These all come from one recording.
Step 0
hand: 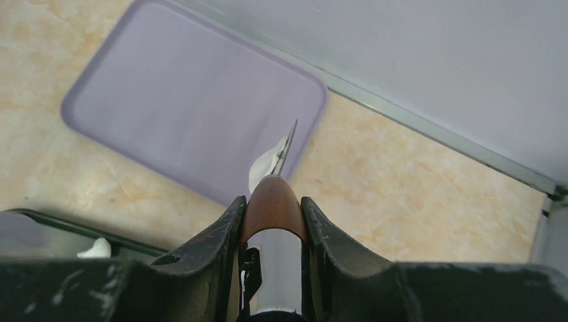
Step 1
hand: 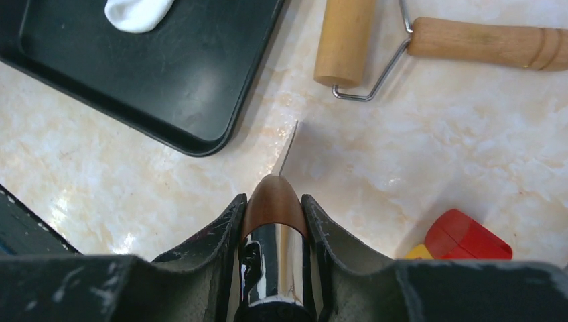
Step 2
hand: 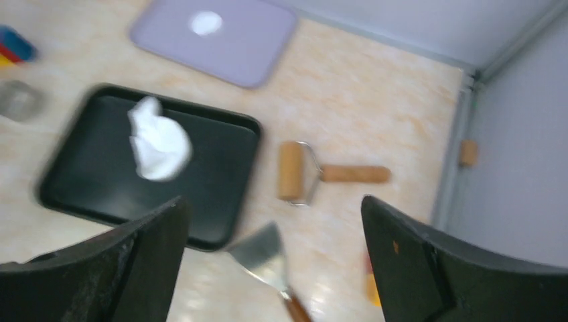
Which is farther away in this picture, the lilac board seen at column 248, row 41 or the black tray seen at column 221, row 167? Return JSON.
{"estimate": "lilac board"}
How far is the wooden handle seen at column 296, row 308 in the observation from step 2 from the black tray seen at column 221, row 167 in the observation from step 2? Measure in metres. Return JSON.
{"estimate_m": 0.257}
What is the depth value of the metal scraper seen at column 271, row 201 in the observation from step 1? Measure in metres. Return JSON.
{"estimate_m": 0.125}
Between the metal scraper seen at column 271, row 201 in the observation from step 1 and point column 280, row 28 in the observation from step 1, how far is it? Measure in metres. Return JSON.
{"estimate_m": 0.211}
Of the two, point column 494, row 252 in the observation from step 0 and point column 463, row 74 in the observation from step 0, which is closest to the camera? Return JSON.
{"estimate": "point column 463, row 74 in the observation from step 0"}
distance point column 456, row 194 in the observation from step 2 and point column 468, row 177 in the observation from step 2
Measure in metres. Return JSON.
{"estimate_m": 0.045}
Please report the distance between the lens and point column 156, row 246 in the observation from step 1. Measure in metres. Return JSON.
{"estimate_m": 0.324}
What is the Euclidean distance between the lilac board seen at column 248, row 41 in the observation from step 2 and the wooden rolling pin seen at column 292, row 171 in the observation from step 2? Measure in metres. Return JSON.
{"estimate_m": 0.307}
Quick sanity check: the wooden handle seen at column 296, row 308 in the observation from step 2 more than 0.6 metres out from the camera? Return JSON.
{"estimate": false}
